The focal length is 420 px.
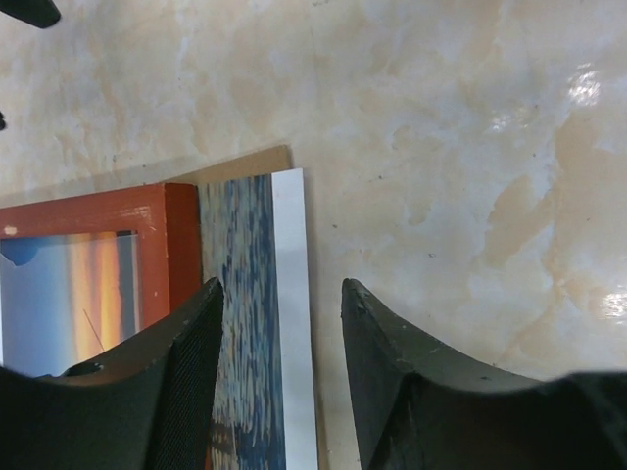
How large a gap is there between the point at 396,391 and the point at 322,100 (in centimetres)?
13.1

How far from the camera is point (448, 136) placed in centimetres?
15.0

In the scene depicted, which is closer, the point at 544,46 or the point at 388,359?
the point at 388,359

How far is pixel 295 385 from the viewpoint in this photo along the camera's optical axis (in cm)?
17.9

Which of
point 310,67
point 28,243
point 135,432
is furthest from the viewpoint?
point 28,243

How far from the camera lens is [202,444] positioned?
0.345 feet

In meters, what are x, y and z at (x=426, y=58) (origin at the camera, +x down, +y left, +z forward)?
(-0.063, -0.040, 0.153)

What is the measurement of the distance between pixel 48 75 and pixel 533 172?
30.7cm

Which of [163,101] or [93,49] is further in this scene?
[93,49]

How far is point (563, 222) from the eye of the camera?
13.4cm

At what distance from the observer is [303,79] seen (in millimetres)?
179

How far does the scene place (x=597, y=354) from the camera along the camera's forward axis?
0.429 ft

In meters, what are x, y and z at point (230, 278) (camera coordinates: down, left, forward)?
(0.020, 0.039, 0.195)

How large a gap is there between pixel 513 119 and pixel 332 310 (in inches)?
3.73

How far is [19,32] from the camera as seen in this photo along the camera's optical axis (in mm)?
302

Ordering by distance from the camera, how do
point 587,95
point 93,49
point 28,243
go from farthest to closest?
1. point 28,243
2. point 93,49
3. point 587,95

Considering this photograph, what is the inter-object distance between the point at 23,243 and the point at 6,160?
0.248ft

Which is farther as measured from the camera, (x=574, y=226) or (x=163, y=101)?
(x=163, y=101)

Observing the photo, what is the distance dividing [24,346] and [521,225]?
333mm

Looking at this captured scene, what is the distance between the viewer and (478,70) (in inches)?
5.71

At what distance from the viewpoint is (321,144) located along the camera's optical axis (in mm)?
175

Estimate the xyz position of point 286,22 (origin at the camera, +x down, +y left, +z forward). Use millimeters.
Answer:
(-92, 12, 182)

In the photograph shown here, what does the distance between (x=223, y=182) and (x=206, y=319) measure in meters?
0.100
